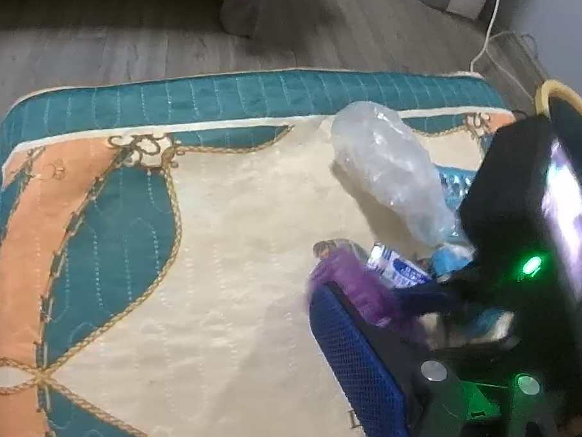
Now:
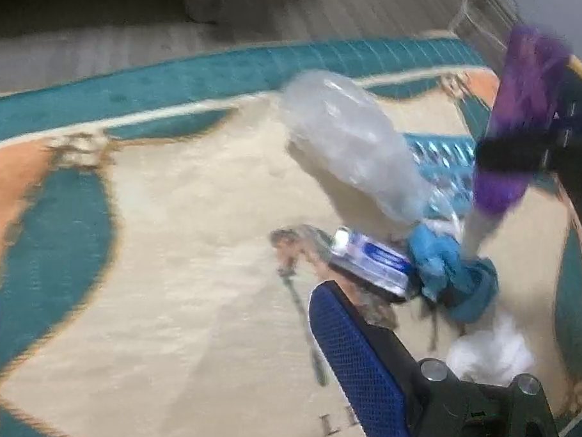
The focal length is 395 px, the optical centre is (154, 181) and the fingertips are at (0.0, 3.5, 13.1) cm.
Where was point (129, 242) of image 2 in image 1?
[188, 243]
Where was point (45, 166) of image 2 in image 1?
[110, 162]
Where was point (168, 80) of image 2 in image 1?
[226, 93]
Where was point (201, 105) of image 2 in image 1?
[258, 121]
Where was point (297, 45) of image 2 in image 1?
[342, 71]
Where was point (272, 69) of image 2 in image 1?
[319, 93]
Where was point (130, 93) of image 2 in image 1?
[190, 101]
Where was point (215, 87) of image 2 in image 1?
[269, 105]
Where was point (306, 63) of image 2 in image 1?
[351, 91]
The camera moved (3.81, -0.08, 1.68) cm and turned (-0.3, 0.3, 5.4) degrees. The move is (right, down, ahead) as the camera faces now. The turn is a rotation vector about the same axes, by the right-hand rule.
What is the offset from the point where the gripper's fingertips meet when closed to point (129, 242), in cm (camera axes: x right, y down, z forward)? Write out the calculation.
Same point in image 1: (188, 243)
Lens distortion: small
Corrected for the turn = (188, 243) rotated by (0.3, -0.3, -5.4) degrees = (191, 237)
Shift in x = 191 - 129 = 62 px
Pixels from centre = 191 - 154 = 37 px
Depth = (focal length * move right - pixels from centre * move ahead) / shift = (395 * 3.81 - 37 * 1.68) / 62 = (1504.95 - 62.16) / 62 = 1442.79 / 62 = 23.3 cm
Right of the camera = (x - centre x) * depth / focal length = (129 - 154) * 23.3 / 395 = -1.5 cm
Down from the camera = (y - centre y) * depth / focal length = (242 - 181) * 23.3 / 395 = 3.6 cm
From the fingertips = (right, down, depth) - fingertips = (-1.5, 3.6, 23.3) - (0.0, 3.5, 13.1) = (-1.5, 0.1, 10.2) cm
Between the fingers? no
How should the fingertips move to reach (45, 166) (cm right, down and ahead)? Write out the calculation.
Same point in image 1: (110, 162)
Lens distortion: small
Corrected for the turn = (110, 162) rotated by (0.3, -0.3, -5.4) degrees = (106, 164)
Shift in x = 106 - 45 = 61 px
Pixels from centre = 106 - 154 = -48 px
Depth = (focal length * move right - pixels from centre * move ahead) / shift = (395 * 3.81 - (-48) * 1.68) / 61 = (1504.95 - (-80.64)) / 61 = 1585.59 / 61 = 26.0 cm
Right of the camera ≈ -7.4 cm
Down from the camera ≈ -1.0 cm
From the fingertips = (right, down, depth) - fingertips = (-7.4, -1.0, 26.0) - (0.0, 3.5, 13.1) = (-7.4, -4.5, 12.9) cm
Between the fingers? no
